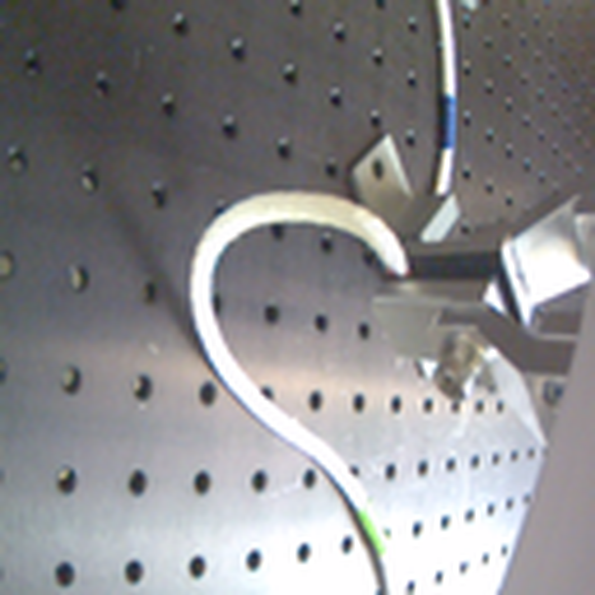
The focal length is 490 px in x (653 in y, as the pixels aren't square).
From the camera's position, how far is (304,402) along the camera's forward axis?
7.69 inches

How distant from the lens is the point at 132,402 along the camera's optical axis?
0.155 m

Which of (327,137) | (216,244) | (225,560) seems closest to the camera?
(216,244)

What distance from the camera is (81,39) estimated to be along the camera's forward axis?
145 mm

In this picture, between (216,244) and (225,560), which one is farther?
(225,560)

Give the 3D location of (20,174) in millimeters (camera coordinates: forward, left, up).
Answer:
(135, 84, 28)

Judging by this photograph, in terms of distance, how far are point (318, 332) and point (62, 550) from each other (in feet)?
0.381

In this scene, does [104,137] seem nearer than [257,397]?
Yes

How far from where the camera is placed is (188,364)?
16.7cm

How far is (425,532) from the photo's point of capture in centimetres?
24.0

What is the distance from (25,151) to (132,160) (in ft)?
0.118

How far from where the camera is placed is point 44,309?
139 millimetres

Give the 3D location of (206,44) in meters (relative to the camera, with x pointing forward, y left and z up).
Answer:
(0.172, 0.032, 0.071)

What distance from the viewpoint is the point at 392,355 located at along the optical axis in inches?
8.85

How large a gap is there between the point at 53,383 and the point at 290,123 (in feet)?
0.383

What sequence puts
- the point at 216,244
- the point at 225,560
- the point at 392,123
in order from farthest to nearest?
the point at 392,123 → the point at 225,560 → the point at 216,244

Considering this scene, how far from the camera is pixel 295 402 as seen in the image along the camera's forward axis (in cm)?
19.3

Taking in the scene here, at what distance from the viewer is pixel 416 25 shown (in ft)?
0.793

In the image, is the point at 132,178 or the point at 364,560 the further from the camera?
the point at 364,560

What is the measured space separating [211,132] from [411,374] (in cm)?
12.9

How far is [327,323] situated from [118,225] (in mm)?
91

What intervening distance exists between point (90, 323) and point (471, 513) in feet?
0.746

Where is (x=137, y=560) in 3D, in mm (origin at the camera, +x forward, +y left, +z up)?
(156, 55, -69)
